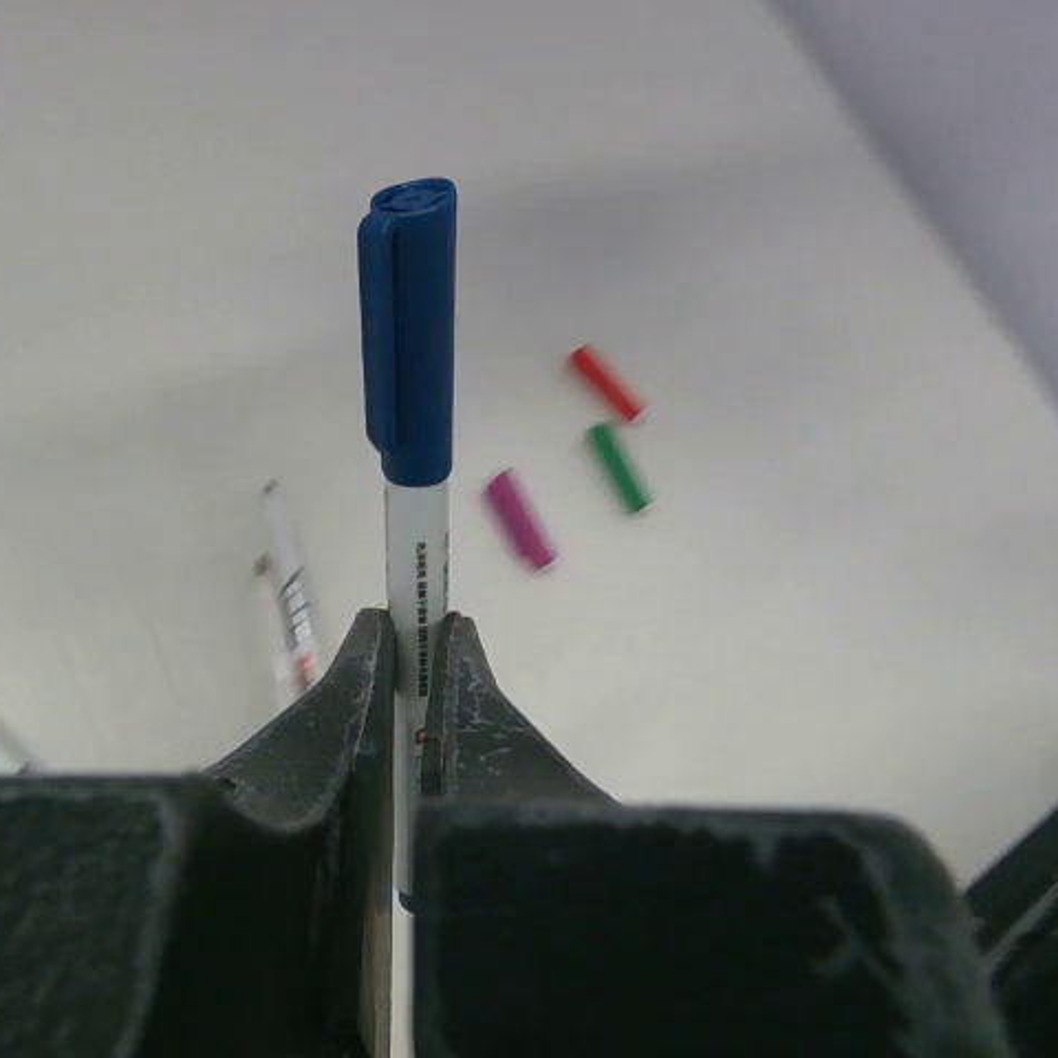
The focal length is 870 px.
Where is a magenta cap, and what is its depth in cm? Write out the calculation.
Pixel: (503, 494)
Endpoints: (496, 477), (542, 567)
Size in pixels = √((542 − 496)² + (567 − 477)²) = 101 px
Real size ≈ 4.1 cm
Distance from the camera = focal length × real size / size in pixels = 870 × 4.1 / 101 = 35.3 cm
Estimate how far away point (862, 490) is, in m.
0.453
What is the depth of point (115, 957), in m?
0.030
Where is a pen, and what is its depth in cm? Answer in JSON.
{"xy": [406, 241], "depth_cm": 10.8}
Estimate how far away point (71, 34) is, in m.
0.374
